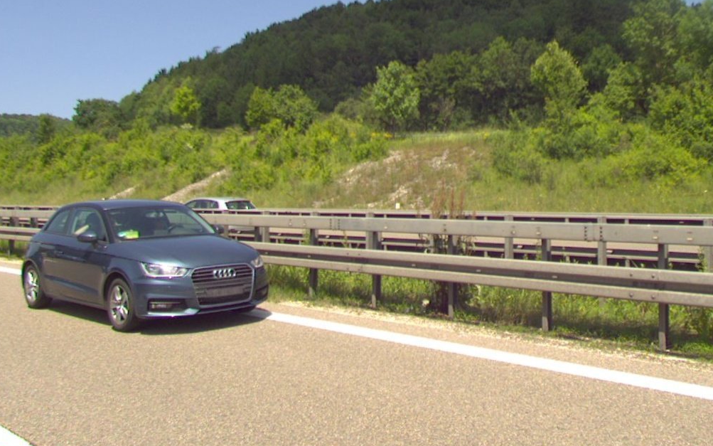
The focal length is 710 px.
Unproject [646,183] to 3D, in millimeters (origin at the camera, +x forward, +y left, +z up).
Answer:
(30971, -13123, 1741)

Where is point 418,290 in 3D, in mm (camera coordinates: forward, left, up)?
(10176, -907, -935)

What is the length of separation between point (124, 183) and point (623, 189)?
162 feet

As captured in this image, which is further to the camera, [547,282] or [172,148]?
[172,148]

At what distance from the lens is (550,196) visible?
33687 mm

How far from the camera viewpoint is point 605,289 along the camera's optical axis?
6862 mm

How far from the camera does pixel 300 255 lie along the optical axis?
10.3 metres

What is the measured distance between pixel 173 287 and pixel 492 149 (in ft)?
113

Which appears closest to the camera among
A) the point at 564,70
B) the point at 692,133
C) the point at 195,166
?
the point at 692,133

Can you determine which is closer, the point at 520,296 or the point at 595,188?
the point at 520,296

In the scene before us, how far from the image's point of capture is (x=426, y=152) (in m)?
48.0

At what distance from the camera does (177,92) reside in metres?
76.7

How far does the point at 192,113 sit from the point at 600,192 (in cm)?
5399

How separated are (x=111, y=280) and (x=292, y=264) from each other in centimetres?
284

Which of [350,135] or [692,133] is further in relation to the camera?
[350,135]

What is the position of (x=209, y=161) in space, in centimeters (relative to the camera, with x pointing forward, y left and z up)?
(6338, 1272, 527)

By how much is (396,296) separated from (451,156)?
36276 mm

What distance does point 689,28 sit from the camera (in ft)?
158

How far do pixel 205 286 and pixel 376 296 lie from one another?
254 cm

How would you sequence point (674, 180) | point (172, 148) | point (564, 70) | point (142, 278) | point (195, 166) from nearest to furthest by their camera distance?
point (142, 278), point (674, 180), point (564, 70), point (195, 166), point (172, 148)

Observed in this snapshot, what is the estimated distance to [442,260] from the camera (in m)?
8.29

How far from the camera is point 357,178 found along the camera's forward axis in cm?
4796

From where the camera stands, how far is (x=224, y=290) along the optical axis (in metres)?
8.71
